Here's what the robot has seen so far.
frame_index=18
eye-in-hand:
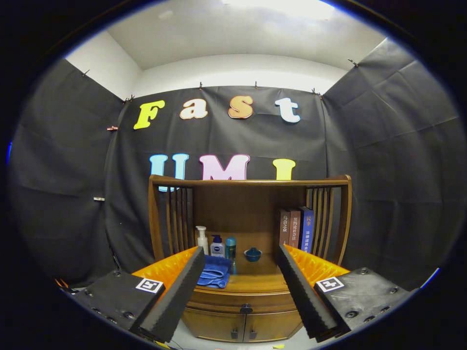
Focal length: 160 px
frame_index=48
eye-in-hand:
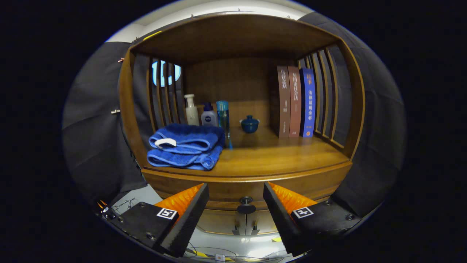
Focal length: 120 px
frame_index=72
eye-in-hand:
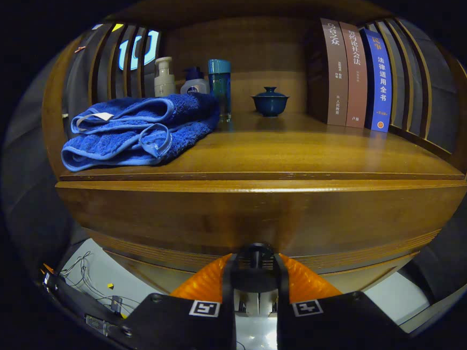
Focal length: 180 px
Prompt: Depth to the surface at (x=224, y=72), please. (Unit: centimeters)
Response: 26.1 centimeters

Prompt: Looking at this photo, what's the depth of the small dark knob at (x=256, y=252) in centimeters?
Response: 11.6 centimeters

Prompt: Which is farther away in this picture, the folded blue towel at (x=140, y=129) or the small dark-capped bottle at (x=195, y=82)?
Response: the small dark-capped bottle

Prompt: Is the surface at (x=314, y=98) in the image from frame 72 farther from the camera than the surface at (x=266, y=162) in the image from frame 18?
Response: no

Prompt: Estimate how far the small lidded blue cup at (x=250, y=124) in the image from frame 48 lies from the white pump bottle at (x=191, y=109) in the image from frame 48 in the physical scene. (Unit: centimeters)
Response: 21.9 centimeters

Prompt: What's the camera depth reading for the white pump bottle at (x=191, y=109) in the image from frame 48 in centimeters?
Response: 39.8 centimeters

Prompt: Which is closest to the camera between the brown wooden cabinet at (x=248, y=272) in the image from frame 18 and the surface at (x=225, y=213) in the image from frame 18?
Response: the brown wooden cabinet at (x=248, y=272) in the image from frame 18

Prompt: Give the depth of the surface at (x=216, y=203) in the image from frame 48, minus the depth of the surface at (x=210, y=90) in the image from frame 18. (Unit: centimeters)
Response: -97.1 centimeters

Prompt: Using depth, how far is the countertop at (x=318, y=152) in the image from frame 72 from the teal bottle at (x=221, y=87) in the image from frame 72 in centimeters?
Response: 23.2 centimeters

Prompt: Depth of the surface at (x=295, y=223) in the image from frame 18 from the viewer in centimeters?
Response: 52.8 centimeters

